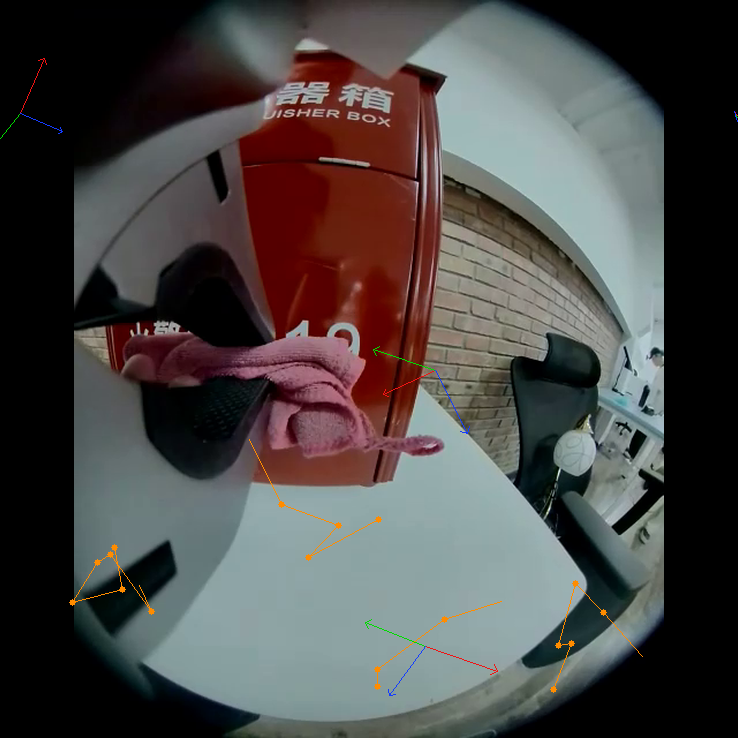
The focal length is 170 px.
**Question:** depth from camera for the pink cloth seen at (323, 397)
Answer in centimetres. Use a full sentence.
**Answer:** The pink cloth seen at (323, 397) has a depth from the camera of 9.9 centimeters.

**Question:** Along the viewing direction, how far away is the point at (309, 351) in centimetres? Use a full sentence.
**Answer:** Looking through the camera, the point at (309, 351) is about 9.9 centimeters away.

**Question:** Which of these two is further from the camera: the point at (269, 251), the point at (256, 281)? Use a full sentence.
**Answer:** Of the two, the point at (269, 251) and the point at (256, 281), the farther is the point at (269, 251).

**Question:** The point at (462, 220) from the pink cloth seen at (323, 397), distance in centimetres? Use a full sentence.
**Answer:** The segment joining the point at (462, 220) and the pink cloth seen at (323, 397) has a length of 66.9 centimeters.

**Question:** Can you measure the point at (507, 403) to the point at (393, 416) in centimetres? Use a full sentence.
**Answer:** As the crow flies, the point at (507, 403) to the point at (393, 416) is 80.1 centimeters.

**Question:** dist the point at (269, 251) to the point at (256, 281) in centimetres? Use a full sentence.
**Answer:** The actual distance between the point at (269, 251) and the point at (256, 281) is close to 4.2 centimeters.

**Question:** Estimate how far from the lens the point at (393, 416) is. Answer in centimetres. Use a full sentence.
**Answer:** By my estimate, the point at (393, 416) is 14.7 centimeters from the camera.

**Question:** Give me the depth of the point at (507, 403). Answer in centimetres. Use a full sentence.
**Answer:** In camera coordinates, the point at (507, 403) has a depth of 63.8 centimeters.

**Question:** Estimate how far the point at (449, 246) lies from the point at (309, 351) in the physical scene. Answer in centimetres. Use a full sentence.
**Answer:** In the real scene, the point at (309, 351) and the point at (449, 246) are separated by 57.4 centimeters, point to point.

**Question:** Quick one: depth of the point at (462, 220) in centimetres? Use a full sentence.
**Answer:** In camera coordinates, the point at (462, 220) has a depth of 41.3 centimeters.

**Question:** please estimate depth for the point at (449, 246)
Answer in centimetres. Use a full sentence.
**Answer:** The range from the camera to the point at (449, 246) is 43.8 centimeters.

